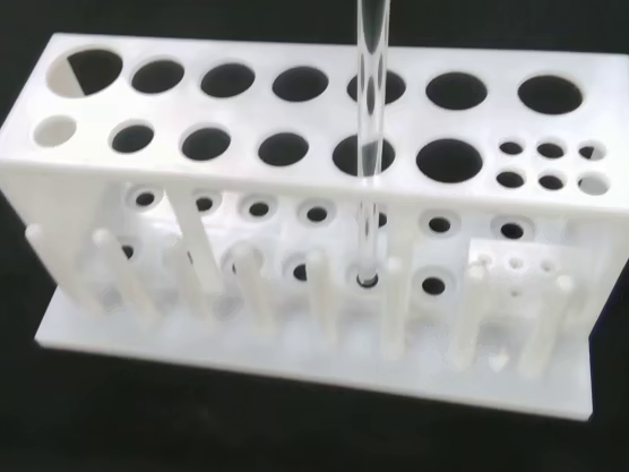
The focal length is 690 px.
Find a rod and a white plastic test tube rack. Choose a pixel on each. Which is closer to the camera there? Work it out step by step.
Rod: pixel (377, 43), depth: about 18.8 cm
White plastic test tube rack: pixel (175, 173), depth: about 23.9 cm
Comparison: 18.8 < 23.9
Answer: rod
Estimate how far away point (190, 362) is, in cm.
29.2
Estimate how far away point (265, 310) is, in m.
0.274
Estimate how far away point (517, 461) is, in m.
0.258
